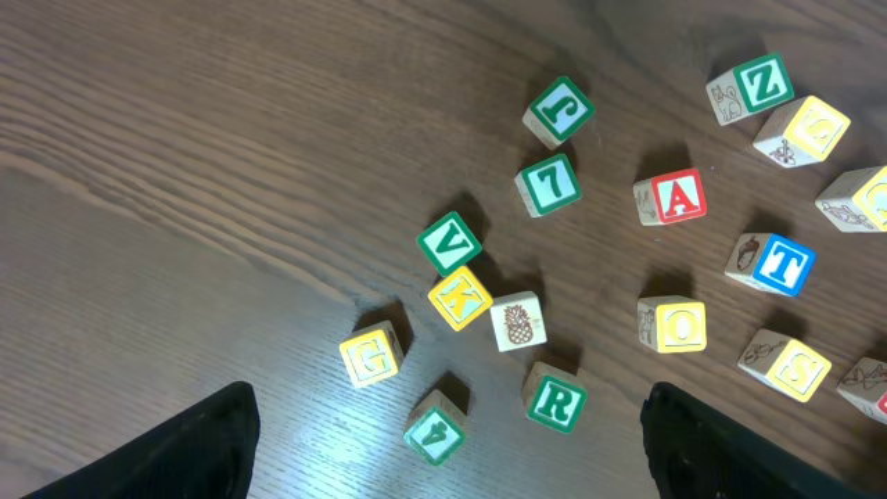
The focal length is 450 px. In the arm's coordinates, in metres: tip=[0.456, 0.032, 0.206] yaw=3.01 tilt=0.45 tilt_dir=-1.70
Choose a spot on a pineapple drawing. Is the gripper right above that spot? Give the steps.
Pineapple drawing: at (519, 326)
Where the gripper would land: (445, 304)
Gap right in the image ≈ 0.045 m
Gap up in the image ≈ -0.012 m
Image right, in the arm's axes = (cos(yaw), sin(yaw)) = (cos(3.01), sin(3.01)) = (-0.991, 0.131)
Image up, in the arm's axes = (-sin(yaw), cos(yaw)) = (-0.131, -0.991)
Move = gap right × image right + gap up × image up = 0.045 × (-0.991, 0.131) + (-0.012) × (-0.131, -0.991) = (-0.043, 0.018) m
New position = tip + move = (0.456, 0.032) + (-0.043, 0.018) = (0.413, 0.050) m
Length of the move = √((-0.043)² + 0.018²) = 0.047 m
Lined up (within 0.02 m)? 0.047 ≥ 0.02, so no
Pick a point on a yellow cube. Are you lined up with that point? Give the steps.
Yellow cube: at (460, 298)
Where the gripper would land: (445, 304)
Gap right in the image ≈ 0.010 m
Gap up in the image ≈ 0.004 m
Image right, in the arm's axes = (cos(yaw), sin(yaw)) = (cos(3.01), sin(3.01)) = (-0.991, 0.131)
Image up, in the arm's axes = (-sin(yaw), cos(yaw)) = (-0.131, -0.991)
Move = gap right × image right + gap up × image up = 0.010 × (-0.991, 0.131) + 0.004 × (-0.131, -0.991) = (-0.010, -0.003) m
New position = tip + move = (0.456, 0.032) + (-0.010, -0.003) = (0.446, 0.029) m
Length of the move = √((-0.010)² + (-0.003)²) = 0.010 m
Lined up (within 0.02 m)? 0.010 < 0.02, so yes
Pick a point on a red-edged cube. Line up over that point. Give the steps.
Red-edged cube: at (670, 194)
Where the gripper would land: (445, 304)
Gap right in the image ≈ 0.135 m
Gap up in the image ≈ 0.068 m
Image right, in the arm's axes = (cos(yaw), sin(yaw)) = (cos(3.01), sin(3.01)) = (-0.991, 0.131)
Image up, in the arm's axes = (-sin(yaw), cos(yaw)) = (-0.131, -0.991)
Move = gap right × image right + gap up × image up = 0.135 × (-0.991, 0.131) + 0.068 × (-0.131, -0.991) = (-0.143, -0.050) m
New position = tip + move = (0.456, 0.032) + (-0.143, -0.050) = (0.313, -0.018) m
Length of the move = √((-0.143)² + (-0.050)²) = 0.151 m
Lined up to begin with (within 0.02 m)? 0.151 ≥ 0.02, so no
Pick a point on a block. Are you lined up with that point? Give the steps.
Block: at (561, 110)
Where the gripper would land: (445, 304)
Gap right in the image ≈ 0.070 m
Gap up in the image ≈ 0.119 m
Image right, in the arm's axes = (cos(yaw), sin(yaw)) = (cos(3.01), sin(3.01)) = (-0.991, 0.131)
Image up, in the arm's axes = (-sin(yaw), cos(yaw)) = (-0.131, -0.991)
Move = gap right × image right + gap up × image up = 0.070 × (-0.991, 0.131) + 0.119 × (-0.131, -0.991) = (-0.085, -0.109) m
New position = tip + move = (0.456, 0.032) + (-0.085, -0.109) = (0.371, -0.077) m
Length of the move = √((-0.085)² + (-0.109)²) = 0.138 m
Lined up (within 0.02 m)? 0.138 ≥ 0.02, so no
